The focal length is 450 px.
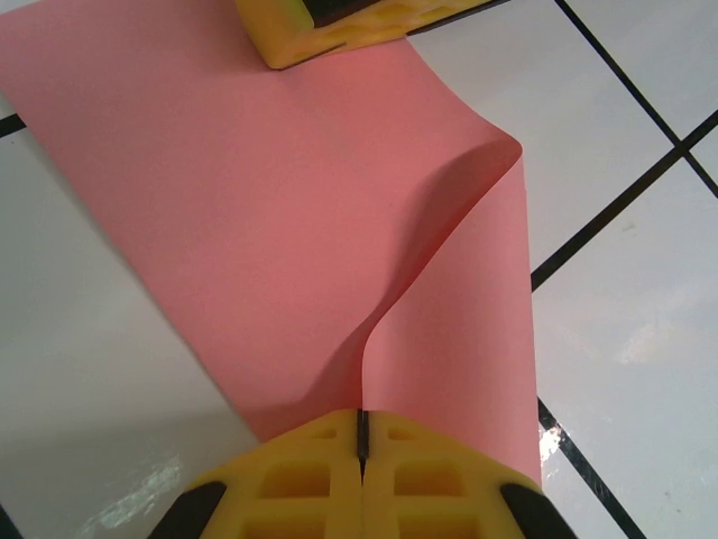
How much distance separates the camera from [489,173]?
122 mm

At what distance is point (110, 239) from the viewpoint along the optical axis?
3.75 inches

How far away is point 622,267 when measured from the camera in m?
0.126

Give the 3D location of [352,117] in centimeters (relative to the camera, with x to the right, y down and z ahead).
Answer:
(-0.1, -4.1, 11.7)

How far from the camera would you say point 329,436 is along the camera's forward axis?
0.263 feet

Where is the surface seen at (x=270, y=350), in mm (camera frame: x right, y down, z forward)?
(-19, 17, 97)

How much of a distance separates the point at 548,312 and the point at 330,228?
6.1 centimetres

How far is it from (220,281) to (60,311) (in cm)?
3.2

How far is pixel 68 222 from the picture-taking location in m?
0.094

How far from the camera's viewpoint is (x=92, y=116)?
10.1cm

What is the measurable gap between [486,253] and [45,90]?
0.110m

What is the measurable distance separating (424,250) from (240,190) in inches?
1.85

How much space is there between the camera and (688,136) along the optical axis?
14.6 centimetres

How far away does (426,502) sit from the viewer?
0.195 ft

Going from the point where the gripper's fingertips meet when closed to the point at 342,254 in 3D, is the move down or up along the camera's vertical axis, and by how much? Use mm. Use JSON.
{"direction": "up", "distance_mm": 38}

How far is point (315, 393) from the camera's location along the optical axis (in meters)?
0.097

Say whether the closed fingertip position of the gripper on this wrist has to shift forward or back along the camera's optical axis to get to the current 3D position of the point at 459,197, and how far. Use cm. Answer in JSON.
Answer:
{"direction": "forward", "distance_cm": 2.5}

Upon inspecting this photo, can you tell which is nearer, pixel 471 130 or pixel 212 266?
pixel 212 266

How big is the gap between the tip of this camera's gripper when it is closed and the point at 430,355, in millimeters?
23

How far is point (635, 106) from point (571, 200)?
0.155 feet

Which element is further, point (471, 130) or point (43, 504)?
point (471, 130)

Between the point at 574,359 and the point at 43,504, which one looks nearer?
the point at 43,504

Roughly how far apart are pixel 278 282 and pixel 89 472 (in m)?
0.052

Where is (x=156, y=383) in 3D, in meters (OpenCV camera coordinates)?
(-0.041, 0.023, 0.090)

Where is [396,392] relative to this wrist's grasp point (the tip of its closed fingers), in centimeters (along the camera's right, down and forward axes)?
(0.7, -0.8, 0.4)
